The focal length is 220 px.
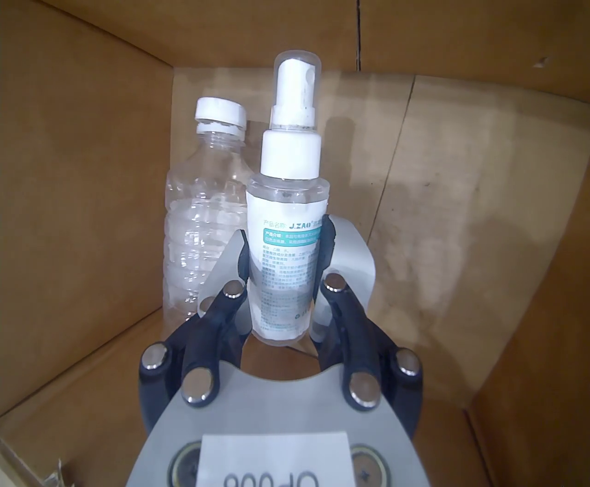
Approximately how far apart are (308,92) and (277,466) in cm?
11.5

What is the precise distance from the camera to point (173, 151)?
7.36 inches

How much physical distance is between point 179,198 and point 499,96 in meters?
0.198

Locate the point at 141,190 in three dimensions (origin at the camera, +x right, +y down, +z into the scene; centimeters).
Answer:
(-11.7, -3.7, 17.6)

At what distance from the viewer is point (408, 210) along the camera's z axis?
13.9 cm

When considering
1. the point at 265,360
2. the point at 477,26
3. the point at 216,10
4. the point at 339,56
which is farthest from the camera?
the point at 265,360

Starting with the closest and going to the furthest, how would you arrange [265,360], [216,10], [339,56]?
[216,10], [339,56], [265,360]

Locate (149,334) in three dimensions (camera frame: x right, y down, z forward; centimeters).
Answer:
(-11.7, 8.3, 18.6)

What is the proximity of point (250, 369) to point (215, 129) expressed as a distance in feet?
0.585

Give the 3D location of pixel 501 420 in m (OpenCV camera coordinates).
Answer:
(0.138, 0.117, 0.123)

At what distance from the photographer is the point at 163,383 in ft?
0.200

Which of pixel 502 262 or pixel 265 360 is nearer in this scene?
pixel 502 262

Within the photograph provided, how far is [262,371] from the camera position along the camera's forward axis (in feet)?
0.579

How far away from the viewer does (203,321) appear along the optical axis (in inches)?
2.92

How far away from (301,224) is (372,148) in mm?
83

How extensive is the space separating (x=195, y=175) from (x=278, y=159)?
80 millimetres

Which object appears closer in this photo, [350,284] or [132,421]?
[350,284]

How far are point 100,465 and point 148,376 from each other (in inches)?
4.01

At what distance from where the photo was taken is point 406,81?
0.123m

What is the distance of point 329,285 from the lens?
0.270 ft

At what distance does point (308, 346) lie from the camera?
0.196 m

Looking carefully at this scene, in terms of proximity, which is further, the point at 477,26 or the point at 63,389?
the point at 63,389

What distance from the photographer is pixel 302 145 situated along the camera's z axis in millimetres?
86
